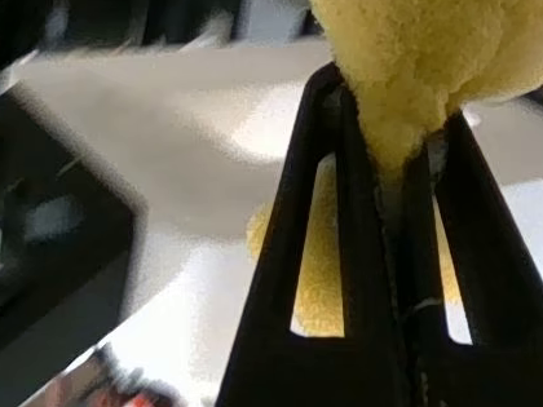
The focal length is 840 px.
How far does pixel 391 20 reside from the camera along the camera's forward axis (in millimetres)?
101

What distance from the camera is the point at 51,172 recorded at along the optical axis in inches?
10.75

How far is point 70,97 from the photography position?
0.302m

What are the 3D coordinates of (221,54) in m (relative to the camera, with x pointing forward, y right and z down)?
(0.384, -0.023, -0.070)

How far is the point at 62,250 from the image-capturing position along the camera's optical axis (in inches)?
9.90

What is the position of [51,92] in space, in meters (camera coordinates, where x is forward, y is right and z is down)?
(0.302, -0.079, -0.041)

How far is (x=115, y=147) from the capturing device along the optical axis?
279mm

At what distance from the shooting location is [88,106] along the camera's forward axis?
29.9 centimetres

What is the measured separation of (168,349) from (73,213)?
2.04 inches

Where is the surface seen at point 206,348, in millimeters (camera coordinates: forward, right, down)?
(264, -20, 44)

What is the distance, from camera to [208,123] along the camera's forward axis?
31.4cm

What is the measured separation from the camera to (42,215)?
26.9cm

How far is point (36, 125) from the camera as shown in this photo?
0.288 m
